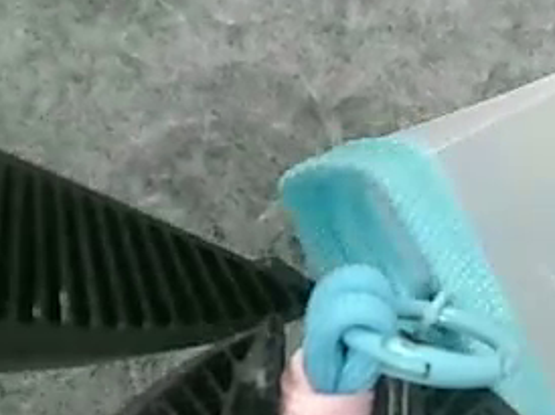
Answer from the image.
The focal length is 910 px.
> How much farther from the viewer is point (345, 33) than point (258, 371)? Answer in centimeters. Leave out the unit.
12.7
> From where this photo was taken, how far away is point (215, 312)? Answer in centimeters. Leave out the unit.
14.2
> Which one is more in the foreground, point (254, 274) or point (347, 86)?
point (254, 274)
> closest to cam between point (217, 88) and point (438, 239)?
point (438, 239)
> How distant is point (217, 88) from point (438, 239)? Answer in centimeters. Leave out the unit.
11.0
